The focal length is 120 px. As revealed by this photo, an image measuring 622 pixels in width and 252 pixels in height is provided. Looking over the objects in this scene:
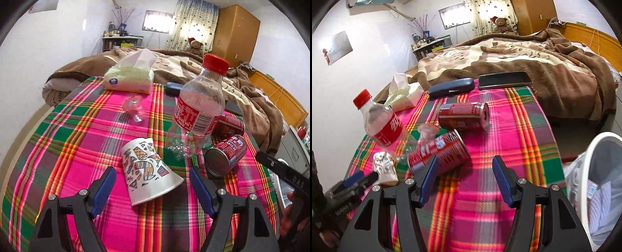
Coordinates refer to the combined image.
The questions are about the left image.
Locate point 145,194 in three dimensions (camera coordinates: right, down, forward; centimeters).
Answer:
(-0.8, 6.1, 11.4)

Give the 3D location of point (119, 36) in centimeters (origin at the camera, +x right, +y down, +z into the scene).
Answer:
(-64.8, -190.8, 160.5)

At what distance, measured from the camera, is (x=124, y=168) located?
0.483 ft

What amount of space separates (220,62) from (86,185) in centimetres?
21.6

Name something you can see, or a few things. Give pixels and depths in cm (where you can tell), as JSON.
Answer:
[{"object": "empty red-capped plastic bottle", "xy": [200, 109], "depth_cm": 11.6}, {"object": "patterned paper cup", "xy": [147, 171], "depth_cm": 12.8}, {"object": "tissue pack", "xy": [129, 81], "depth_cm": 28.9}, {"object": "crumpled clear wrapper", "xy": [134, 109]}, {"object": "plaid tablecloth", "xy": [77, 136], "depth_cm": 18.3}]

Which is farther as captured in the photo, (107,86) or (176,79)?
(176,79)

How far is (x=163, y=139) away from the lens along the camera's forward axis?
214 mm

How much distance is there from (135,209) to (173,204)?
0.163 ft

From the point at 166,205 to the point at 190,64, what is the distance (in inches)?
53.98

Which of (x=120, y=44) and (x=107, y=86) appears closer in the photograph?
(x=107, y=86)

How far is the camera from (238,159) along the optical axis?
0.502ft

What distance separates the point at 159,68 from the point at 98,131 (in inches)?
26.73

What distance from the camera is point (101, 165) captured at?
0.515 feet

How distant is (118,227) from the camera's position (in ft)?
0.34

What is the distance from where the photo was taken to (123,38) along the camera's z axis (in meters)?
1.68

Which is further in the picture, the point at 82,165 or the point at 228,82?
the point at 228,82

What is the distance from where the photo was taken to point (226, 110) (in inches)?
13.76

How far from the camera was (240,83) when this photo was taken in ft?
3.30
